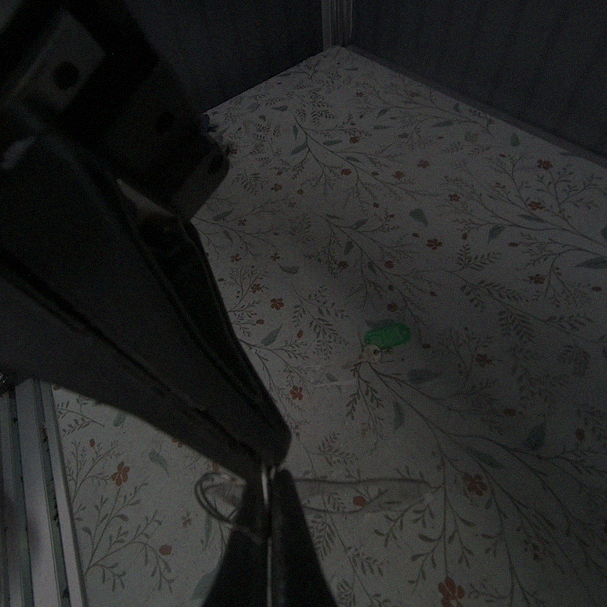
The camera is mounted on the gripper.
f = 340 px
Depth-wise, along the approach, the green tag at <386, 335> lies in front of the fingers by 9.3 inches.
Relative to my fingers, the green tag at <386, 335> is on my right.
